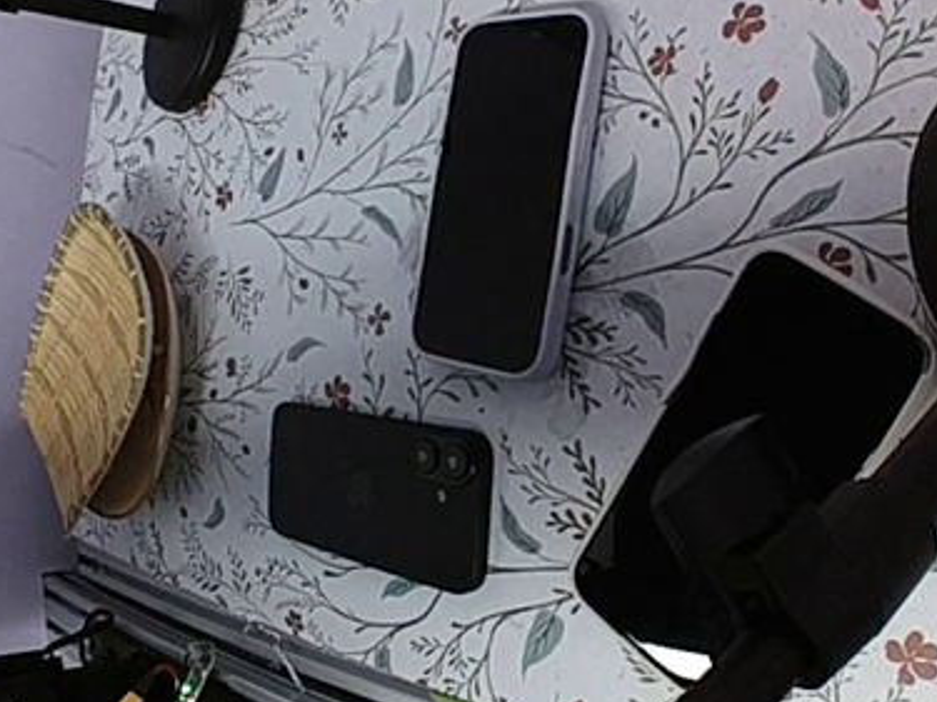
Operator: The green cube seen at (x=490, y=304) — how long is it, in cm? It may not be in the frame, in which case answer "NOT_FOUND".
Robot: NOT_FOUND
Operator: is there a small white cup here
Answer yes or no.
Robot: no
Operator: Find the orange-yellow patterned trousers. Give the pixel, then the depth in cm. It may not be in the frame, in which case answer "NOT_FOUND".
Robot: NOT_FOUND
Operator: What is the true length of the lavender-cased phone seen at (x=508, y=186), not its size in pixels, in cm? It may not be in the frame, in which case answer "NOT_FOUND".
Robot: 15.0 cm
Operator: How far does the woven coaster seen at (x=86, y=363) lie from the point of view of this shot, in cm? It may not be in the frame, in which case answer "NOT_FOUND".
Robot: 55.1 cm
